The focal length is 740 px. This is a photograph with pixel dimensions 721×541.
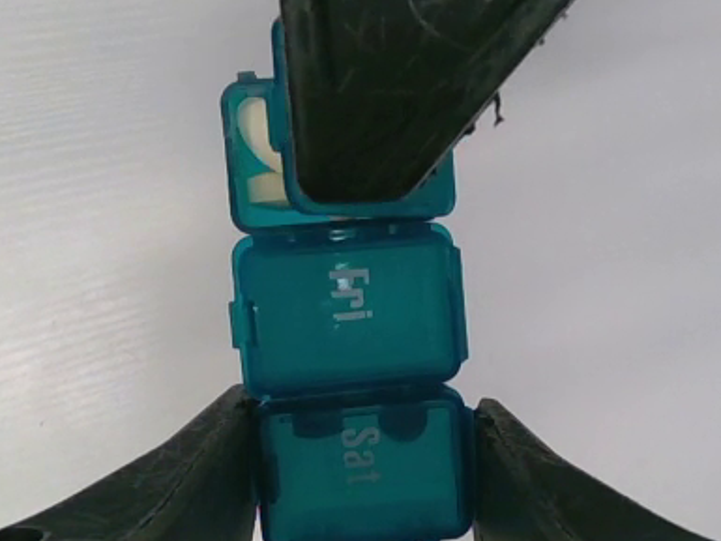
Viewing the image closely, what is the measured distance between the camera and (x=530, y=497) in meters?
0.089

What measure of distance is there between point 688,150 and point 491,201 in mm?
109

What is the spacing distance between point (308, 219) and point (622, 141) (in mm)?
271

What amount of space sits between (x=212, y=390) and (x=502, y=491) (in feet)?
0.706

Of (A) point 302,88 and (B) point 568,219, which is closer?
(A) point 302,88

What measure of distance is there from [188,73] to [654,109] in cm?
22.0

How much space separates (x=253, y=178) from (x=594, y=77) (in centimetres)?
27.0

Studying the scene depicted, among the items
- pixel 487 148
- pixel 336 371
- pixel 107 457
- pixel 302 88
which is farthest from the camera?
pixel 487 148

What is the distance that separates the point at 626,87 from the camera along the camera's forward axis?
35.6 cm

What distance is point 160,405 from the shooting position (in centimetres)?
29.8

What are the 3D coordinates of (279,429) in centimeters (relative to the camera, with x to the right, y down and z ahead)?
(-1.4, 2.7, 12.5)

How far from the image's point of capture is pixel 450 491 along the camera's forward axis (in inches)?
4.94

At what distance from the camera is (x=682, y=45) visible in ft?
1.194

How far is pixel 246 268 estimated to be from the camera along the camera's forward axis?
122mm

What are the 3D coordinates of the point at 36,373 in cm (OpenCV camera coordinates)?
(-12.7, 4.1, 28.8)

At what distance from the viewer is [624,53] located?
356 millimetres

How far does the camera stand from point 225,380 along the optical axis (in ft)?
0.999

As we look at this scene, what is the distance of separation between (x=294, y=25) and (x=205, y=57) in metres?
0.247

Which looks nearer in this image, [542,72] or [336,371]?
[336,371]

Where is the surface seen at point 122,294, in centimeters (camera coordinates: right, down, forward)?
(-9.5, 1.0, 29.7)

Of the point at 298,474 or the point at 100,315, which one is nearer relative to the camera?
the point at 298,474

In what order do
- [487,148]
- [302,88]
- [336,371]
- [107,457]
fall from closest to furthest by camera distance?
[302,88]
[336,371]
[107,457]
[487,148]

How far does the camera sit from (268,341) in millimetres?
122
